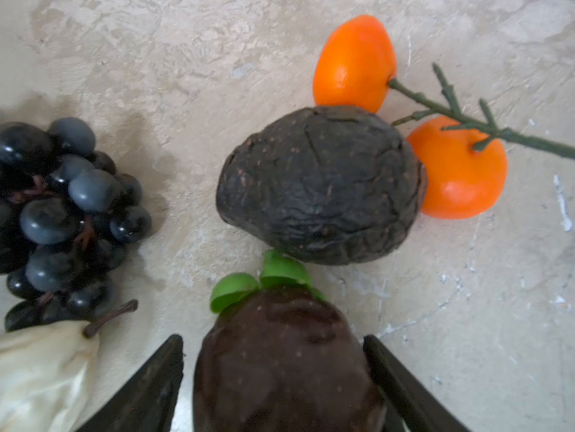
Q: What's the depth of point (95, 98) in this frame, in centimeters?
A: About 14.5 cm from the camera.
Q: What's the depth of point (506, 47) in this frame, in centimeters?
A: About 14.5 cm from the camera.
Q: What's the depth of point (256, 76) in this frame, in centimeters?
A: About 14.5 cm from the camera.
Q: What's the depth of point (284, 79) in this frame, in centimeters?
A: About 14.4 cm from the camera.
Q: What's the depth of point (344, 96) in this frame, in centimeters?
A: About 10.6 cm from the camera.
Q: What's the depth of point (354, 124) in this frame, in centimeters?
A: About 7.8 cm from the camera.
